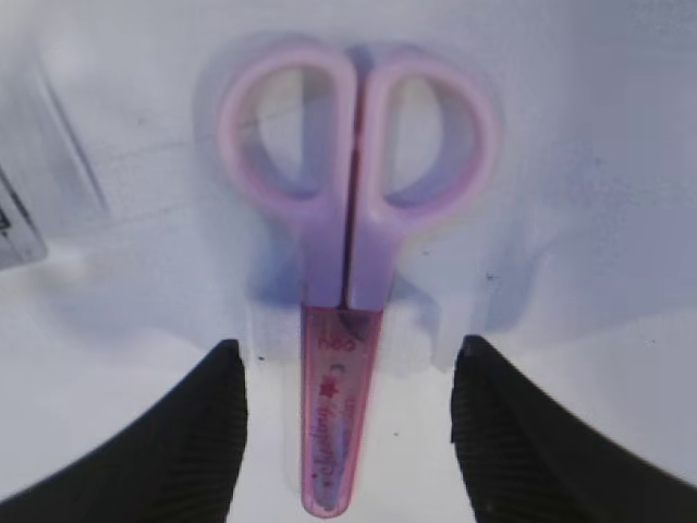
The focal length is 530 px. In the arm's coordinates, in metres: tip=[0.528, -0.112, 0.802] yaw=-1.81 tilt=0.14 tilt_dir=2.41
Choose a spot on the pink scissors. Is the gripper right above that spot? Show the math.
Pink scissors: pixel (350, 229)
Going straight down, the gripper lands at: (346, 350)
Offset right in the image ≈ 0.001 m
Offset up in the image ≈ 0.029 m
Image right, in the arm's axes = (cos(yaw), sin(yaw)) = (cos(-1.81), sin(-1.81)) = (-0.237, -0.972)
Image up, in the arm's axes = (-sin(yaw), cos(yaw)) = (0.972, -0.237)
Move = offset right × image right + offset up × image up = 0.001 × (-0.237, -0.972) + 0.029 × (0.972, -0.237) = (0.028, -0.008) m
Target = tip + move = (0.528, -0.112) + (0.028, -0.008) = (0.556, -0.120) m
Length of the move = √(0.028² + (-0.008)²) = 0.029 m
Lined up (within 0.02 m)? 0.029 ≥ 0.02, so no
